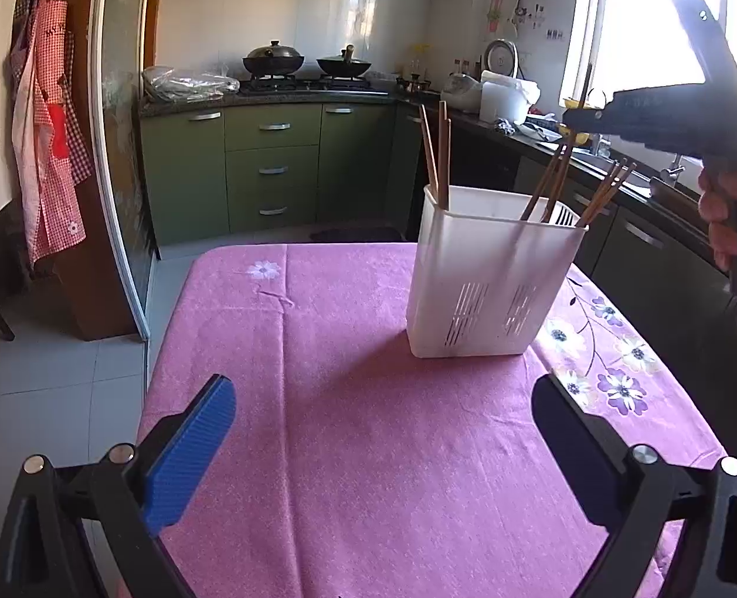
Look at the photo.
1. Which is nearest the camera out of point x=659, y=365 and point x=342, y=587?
point x=342, y=587
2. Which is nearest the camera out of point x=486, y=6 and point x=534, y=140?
point x=534, y=140
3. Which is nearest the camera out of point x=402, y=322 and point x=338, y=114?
point x=402, y=322
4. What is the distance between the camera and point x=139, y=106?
about 117.3 centimeters
